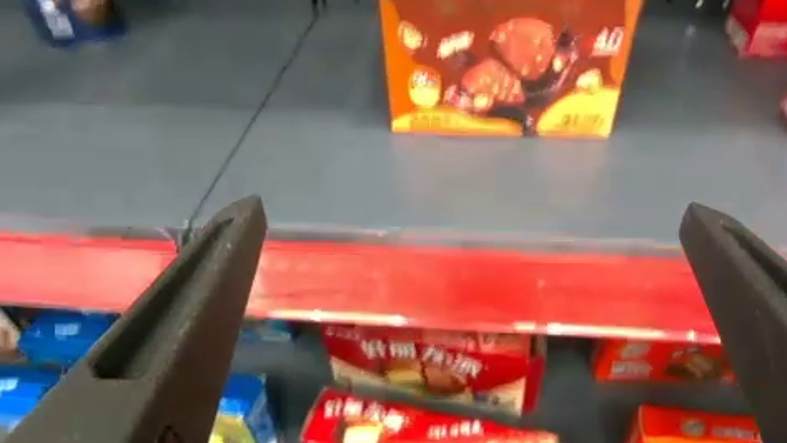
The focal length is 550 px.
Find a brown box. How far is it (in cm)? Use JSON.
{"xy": [509, 7], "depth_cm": 28.5}
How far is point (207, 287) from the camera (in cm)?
9.6
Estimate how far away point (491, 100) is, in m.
0.325
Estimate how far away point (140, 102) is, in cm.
38.5
